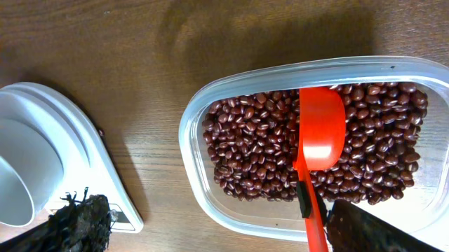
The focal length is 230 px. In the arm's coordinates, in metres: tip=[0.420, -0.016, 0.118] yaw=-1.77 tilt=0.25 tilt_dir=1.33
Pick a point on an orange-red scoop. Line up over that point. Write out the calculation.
Orange-red scoop: pixel (321, 108)
Going straight down, the gripper lands at: (249, 132)
Gap right in the image ≈ 0.043 m
Gap up in the image ≈ 0.026 m
Image right, in the arm's axes = (cos(yaw), sin(yaw)) = (cos(-1.77), sin(-1.77)) = (-0.198, -0.980)
Image up, in the arm's axes = (-sin(yaw), cos(yaw)) = (0.980, -0.198)
Move = gap right × image right + gap up × image up = 0.043 × (-0.198, -0.980) + 0.026 × (0.980, -0.198) = (0.017, -0.047) m
Goal = tip + move = (0.420, -0.016) + (0.017, -0.047) = (0.437, -0.063) m
Length of the move = √(0.017² + (-0.047)²) = 0.050 m
Lined up before moving (within 0.02 m)? 0.050 ≥ 0.02, so no
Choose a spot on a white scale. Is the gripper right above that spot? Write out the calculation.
White scale: pixel (35, 106)
Going straight down, the gripper lands at: (249, 132)
Gap right in the image ≈ -0.218 m
Gap up in the image ≈ -0.004 m
Image right, in the arm's axes = (cos(yaw), sin(yaw)) = (cos(-1.77), sin(-1.77)) = (-0.198, -0.980)
Image up, in the arm's axes = (-sin(yaw), cos(yaw)) = (0.980, -0.198)
Move = gap right × image right + gap up × image up = -0.218 × (-0.198, -0.980) + (-0.004) × (0.980, -0.198) = (0.039, 0.214) m
Goal = tip + move = (0.420, -0.016) + (0.039, 0.214) = (0.459, 0.198) m
Length of the move = √(0.039² + 0.214²) = 0.218 m
Lined up (within 0.02 m)? 0.218 ≥ 0.02, so no
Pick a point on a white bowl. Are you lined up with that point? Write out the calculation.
White bowl: pixel (31, 171)
Going straight down, the gripper lands at: (249, 132)
Gap right in the image ≈ -0.201 m
Gap up in the image ≈ -0.057 m
Image right, in the arm's axes = (cos(yaw), sin(yaw)) = (cos(-1.77), sin(-1.77)) = (-0.198, -0.980)
Image up, in the arm's axes = (-sin(yaw), cos(yaw)) = (0.980, -0.198)
Move = gap right × image right + gap up × image up = -0.201 × (-0.198, -0.980) + (-0.057) × (0.980, -0.198) = (-0.016, 0.208) m
Goal = tip + move = (0.420, -0.016) + (-0.016, 0.208) = (0.404, 0.192) m
Length of the move = √((-0.016)² + 0.208²) = 0.209 m
Lined up (within 0.02 m)? 0.209 ≥ 0.02, so no
